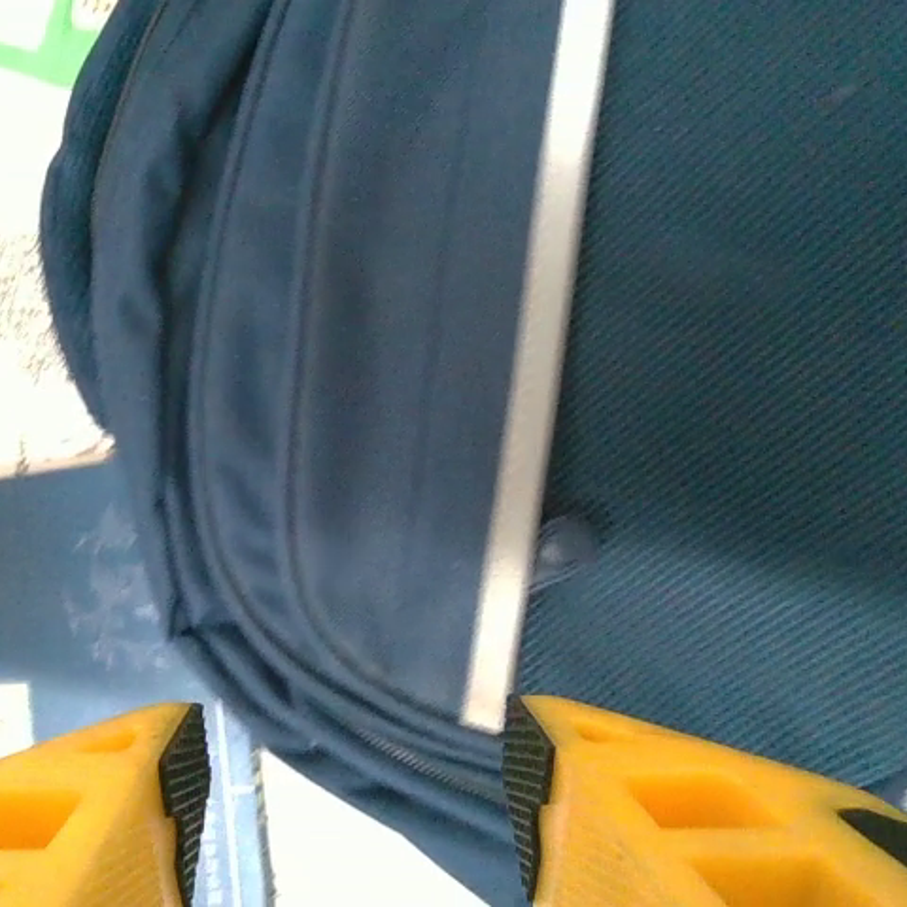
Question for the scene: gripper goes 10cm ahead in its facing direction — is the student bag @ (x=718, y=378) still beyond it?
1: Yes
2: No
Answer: 2
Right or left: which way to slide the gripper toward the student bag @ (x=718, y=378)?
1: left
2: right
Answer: 2
